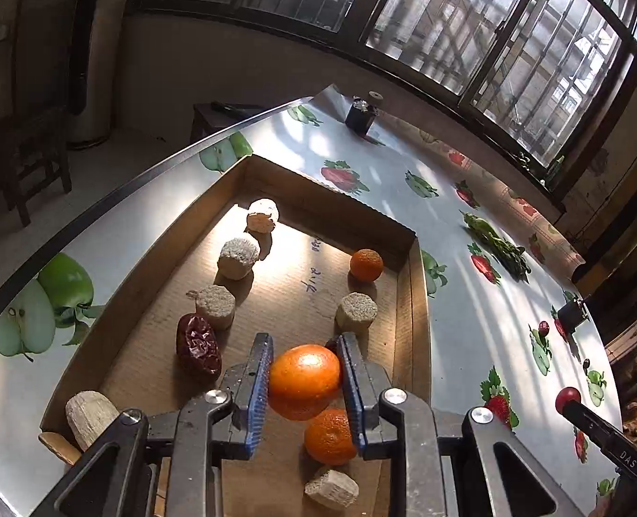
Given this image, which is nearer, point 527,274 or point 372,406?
point 372,406

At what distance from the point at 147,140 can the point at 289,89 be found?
98.9 cm

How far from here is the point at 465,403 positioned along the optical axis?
0.732 ft

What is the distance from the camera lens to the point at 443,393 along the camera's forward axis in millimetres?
223

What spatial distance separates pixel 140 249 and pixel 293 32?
4.636 feet

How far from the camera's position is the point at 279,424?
157 millimetres

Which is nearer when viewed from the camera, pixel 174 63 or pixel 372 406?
pixel 372 406

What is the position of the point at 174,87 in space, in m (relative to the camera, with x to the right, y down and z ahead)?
(-0.779, -0.954, 1.250)

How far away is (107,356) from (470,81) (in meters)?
1.50

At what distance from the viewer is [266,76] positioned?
114.8 centimetres

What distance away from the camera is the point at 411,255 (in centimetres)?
29.6

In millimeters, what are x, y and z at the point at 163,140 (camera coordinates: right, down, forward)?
(-953, -744, 1505)

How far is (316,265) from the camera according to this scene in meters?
0.26

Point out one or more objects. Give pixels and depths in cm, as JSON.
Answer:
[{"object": "cardboard tray", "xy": [418, 315], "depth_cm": 23.5}, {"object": "red date", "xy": [197, 347], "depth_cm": 14.7}]

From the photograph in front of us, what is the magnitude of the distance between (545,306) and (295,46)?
4.299ft

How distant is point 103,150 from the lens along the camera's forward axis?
128.0cm

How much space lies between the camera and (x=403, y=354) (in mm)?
221

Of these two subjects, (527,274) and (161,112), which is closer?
(527,274)
